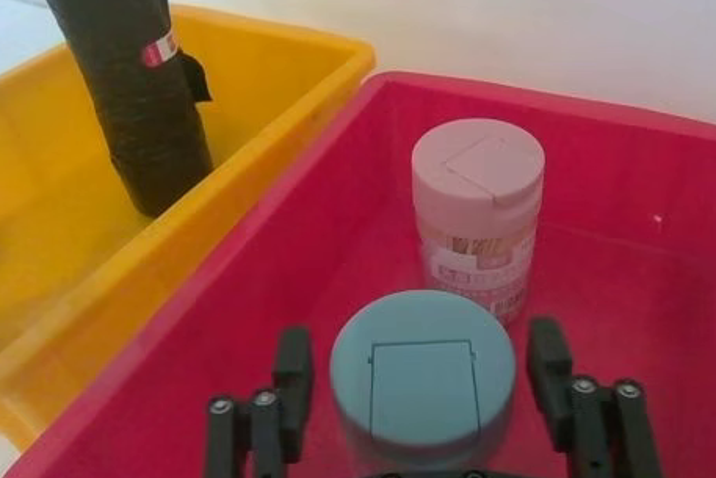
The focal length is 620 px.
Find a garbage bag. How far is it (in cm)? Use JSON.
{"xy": [129, 43], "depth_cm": 26.8}
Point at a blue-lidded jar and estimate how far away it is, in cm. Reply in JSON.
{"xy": [415, 386], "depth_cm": 15.6}
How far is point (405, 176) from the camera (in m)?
0.330
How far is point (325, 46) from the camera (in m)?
0.331
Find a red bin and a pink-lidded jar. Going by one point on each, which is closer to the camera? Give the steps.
Red bin: at (680, 290), depth ≈ 27.7 cm
Pink-lidded jar: at (477, 215), depth ≈ 21.8 cm
Depths: 21.8 < 27.7
Closer: pink-lidded jar
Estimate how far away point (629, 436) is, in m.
0.137
